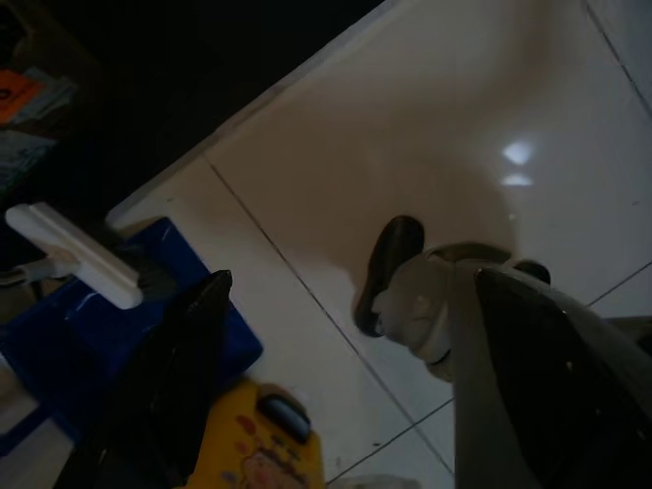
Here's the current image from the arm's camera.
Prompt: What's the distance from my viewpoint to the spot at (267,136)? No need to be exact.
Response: 65 cm.

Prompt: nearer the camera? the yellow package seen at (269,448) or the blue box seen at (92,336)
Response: The yellow package.

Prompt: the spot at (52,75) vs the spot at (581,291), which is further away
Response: The spot at (581,291).

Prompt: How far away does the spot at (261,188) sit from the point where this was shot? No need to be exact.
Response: 66 cm.

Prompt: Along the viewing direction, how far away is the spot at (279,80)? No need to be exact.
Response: 63 cm.

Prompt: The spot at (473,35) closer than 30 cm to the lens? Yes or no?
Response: No.

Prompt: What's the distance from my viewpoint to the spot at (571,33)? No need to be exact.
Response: 64 cm.

